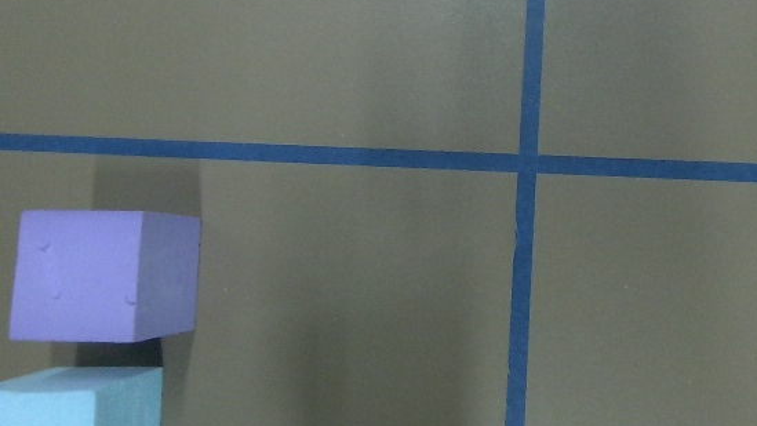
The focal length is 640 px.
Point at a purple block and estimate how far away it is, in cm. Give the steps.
Position in the image: (102, 276)
Edges: (105, 211), (105, 341)
Size in pixels = 341 - 211 = 130 px
Physical size ~ 6.0 cm
Depth = focal length * physical size / size in pixels = 640 * 6.0 / 130 = 29.5 cm
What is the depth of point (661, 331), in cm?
33.1
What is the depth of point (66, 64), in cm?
37.9
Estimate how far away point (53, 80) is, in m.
0.38
